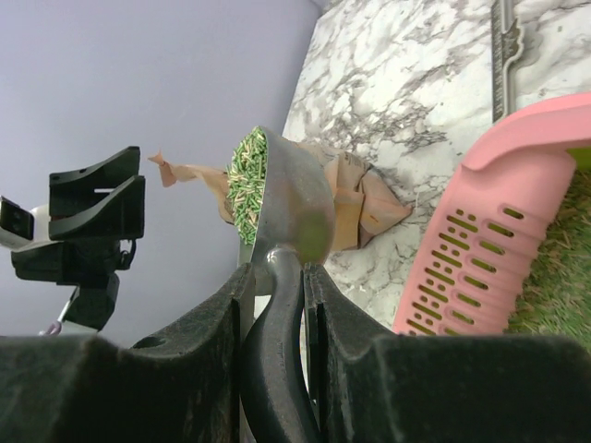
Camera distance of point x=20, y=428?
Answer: approximately 2.9 centimetres
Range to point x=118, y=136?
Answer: approximately 79.3 centimetres
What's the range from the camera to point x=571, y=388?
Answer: approximately 3.2 centimetres
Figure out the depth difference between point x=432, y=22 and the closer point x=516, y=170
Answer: approximately 26.7 centimetres
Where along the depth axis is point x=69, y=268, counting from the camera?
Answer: approximately 49.6 centimetres
